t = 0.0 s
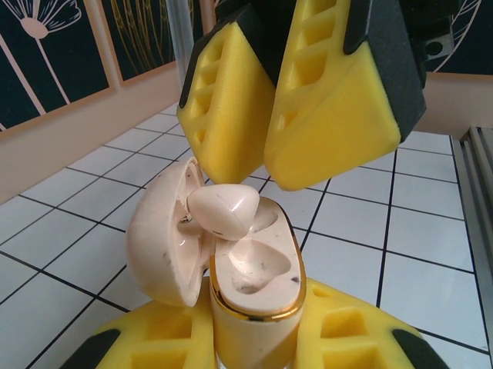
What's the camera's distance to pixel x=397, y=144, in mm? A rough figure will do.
86 mm
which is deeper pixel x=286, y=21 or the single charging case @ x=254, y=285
pixel x=286, y=21
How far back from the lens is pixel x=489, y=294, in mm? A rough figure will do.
331 mm
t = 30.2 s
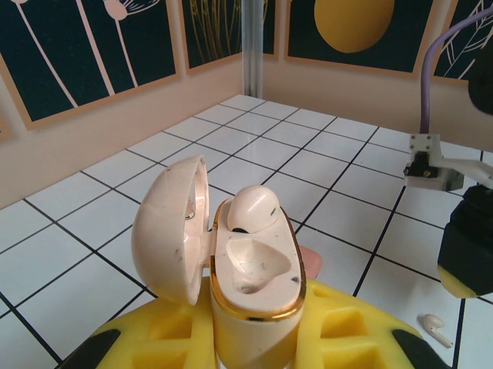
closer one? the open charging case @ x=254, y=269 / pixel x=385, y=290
the open charging case @ x=254, y=269
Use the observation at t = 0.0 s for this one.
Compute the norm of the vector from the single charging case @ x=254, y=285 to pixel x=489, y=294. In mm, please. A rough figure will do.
384 mm
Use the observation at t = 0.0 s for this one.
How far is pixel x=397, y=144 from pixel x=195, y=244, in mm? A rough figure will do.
62 mm
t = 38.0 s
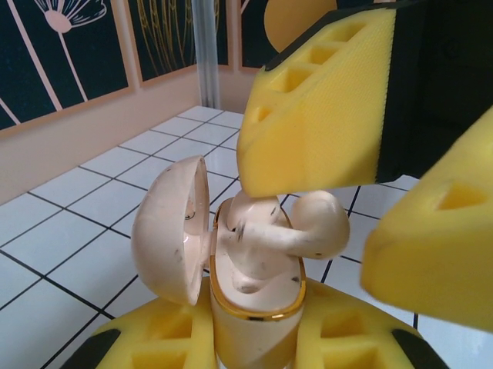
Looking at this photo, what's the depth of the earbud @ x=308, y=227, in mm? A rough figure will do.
76 mm
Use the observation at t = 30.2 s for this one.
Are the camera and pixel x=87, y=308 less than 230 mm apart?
no
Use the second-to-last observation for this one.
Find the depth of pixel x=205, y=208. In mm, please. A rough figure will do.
96 mm
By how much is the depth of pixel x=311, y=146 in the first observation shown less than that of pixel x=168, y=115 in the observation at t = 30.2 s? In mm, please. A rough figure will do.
606 mm
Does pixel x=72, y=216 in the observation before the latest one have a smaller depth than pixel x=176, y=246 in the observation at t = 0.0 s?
no
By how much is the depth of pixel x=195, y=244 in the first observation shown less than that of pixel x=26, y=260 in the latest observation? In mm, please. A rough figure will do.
313 mm
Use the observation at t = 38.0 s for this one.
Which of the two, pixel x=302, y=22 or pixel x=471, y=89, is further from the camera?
pixel x=302, y=22
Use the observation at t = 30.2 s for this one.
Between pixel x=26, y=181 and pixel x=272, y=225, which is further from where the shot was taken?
pixel x=26, y=181
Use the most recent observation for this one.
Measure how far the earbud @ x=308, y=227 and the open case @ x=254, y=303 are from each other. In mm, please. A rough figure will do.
24 mm
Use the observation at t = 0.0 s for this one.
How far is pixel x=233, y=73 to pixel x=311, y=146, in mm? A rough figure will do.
47 mm
